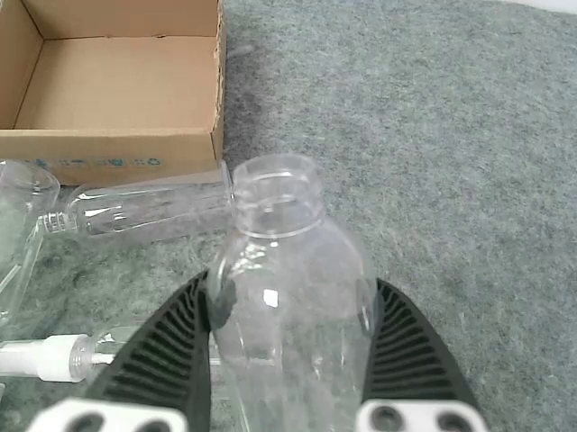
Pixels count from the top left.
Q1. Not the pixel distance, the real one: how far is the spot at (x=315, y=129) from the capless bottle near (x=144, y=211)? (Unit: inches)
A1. approximately 5.4in

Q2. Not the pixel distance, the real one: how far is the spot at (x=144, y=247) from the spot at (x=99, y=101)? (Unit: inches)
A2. approximately 5.4in

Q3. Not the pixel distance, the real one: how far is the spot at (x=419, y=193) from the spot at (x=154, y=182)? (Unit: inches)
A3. approximately 7.1in

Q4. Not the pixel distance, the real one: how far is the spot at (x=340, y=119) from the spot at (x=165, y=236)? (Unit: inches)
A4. approximately 6.1in

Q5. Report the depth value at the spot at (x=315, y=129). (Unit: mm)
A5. approximately 308mm

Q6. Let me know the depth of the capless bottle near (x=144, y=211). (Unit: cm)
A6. approximately 26.5cm

